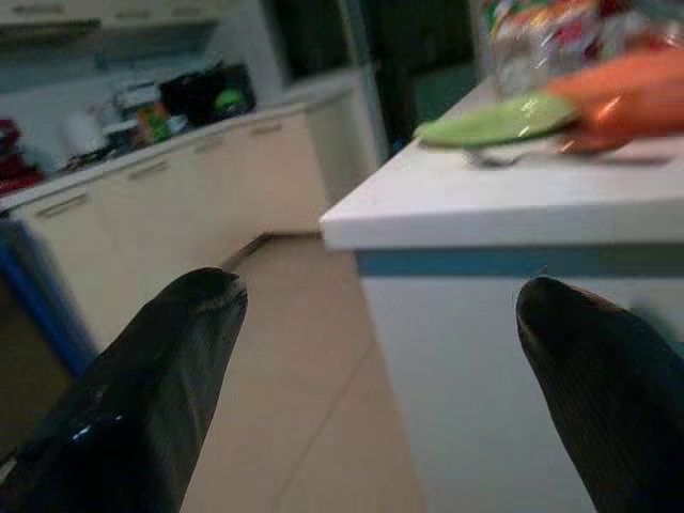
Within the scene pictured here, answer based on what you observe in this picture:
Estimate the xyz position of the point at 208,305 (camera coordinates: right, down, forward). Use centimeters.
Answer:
(-2.4, 0.9, 7.8)

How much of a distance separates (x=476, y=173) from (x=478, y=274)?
0.107 meters

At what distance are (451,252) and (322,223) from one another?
12.2 centimetres

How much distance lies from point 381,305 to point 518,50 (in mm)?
449

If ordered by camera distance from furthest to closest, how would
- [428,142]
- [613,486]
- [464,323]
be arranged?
[428,142] > [464,323] > [613,486]

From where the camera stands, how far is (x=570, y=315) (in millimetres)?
80

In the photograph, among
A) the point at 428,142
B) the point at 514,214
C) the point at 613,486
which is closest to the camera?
the point at 613,486

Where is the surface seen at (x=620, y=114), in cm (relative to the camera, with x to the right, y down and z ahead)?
(25.0, -12.8, 38.9)

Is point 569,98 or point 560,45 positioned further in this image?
point 560,45

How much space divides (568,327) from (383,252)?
0.334m

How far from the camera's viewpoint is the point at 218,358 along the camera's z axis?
0.289 feet

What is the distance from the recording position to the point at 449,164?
0.472 meters

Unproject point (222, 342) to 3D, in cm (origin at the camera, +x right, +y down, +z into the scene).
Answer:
(-2.5, 1.8, 8.9)

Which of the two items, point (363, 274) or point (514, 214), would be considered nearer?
point (514, 214)

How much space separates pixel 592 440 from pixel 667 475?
0.013 meters

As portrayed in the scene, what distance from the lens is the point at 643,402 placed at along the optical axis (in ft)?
0.199

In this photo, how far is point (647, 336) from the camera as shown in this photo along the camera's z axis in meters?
0.068

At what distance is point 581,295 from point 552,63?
65.5 centimetres

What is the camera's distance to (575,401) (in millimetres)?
78

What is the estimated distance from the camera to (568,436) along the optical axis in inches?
3.18

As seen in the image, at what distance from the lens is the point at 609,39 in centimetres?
59.0

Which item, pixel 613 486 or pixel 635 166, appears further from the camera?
pixel 635 166

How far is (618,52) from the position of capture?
585mm
